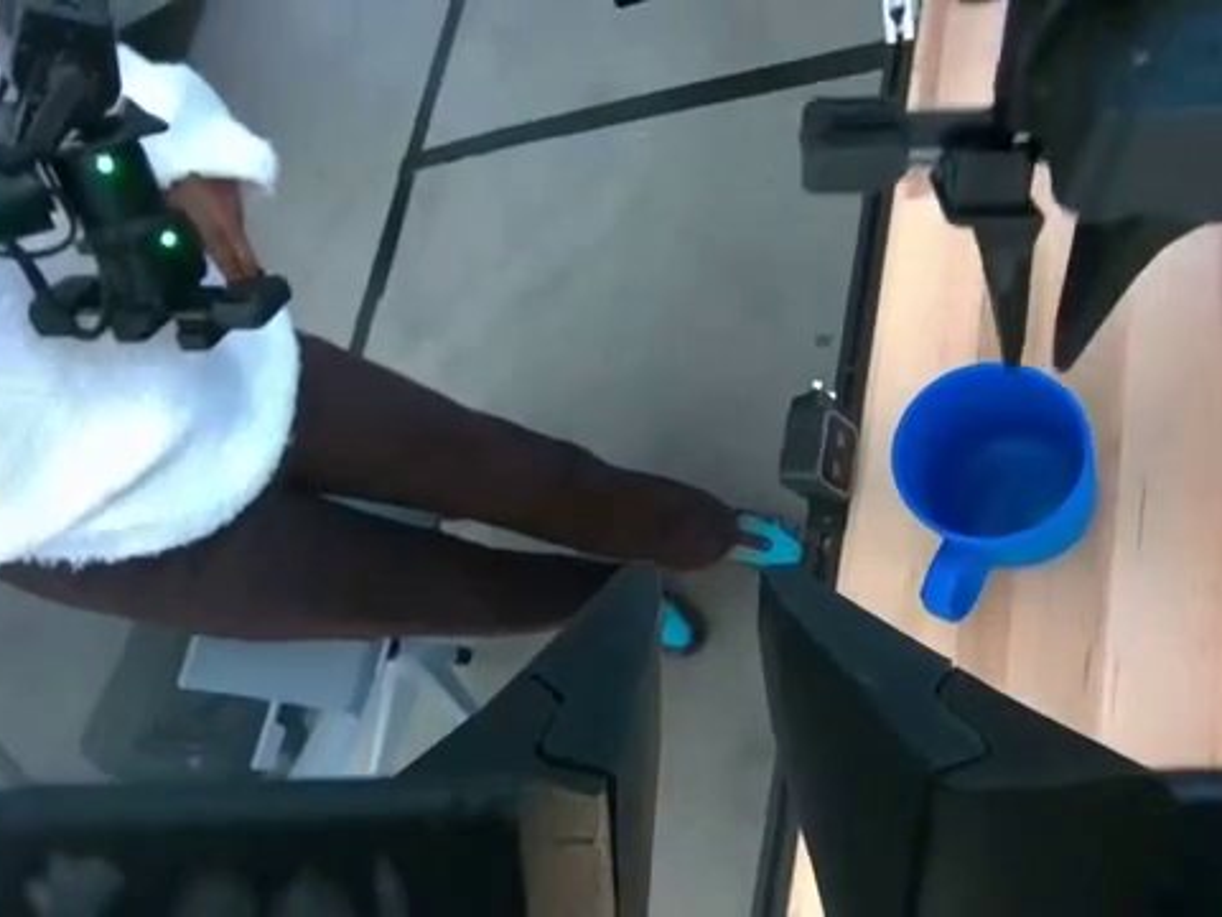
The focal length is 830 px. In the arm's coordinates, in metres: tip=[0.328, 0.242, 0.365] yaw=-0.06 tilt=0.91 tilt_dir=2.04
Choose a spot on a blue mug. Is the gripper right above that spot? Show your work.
Blue mug: pixel (991, 441)
Where the gripper would land: (1089, 745)
Error right in the image ≈ -0.016 m
Error up in the image ≈ 0.149 m
Image right, in the arm's axes = (cos(yaw), sin(yaw)) = (cos(-0.06), sin(-0.06)) = (0.998, -0.060)
Image up, in the arm's axes = (-sin(yaw), cos(yaw)) = (0.060, 0.998)
Move = error right × image right + error up × image up = -0.016 × (0.998, -0.060) + 0.149 × (0.060, 0.998) = (-0.007, 0.150) m
Goal = tip + move = (0.328, 0.242) + (-0.007, 0.150) = (0.321, 0.392) m
Distance to move = √((-0.007)² + 0.150²) = 0.150 m
Lined up (within 0.02 m)? 0.150 ≥ 0.02, so no
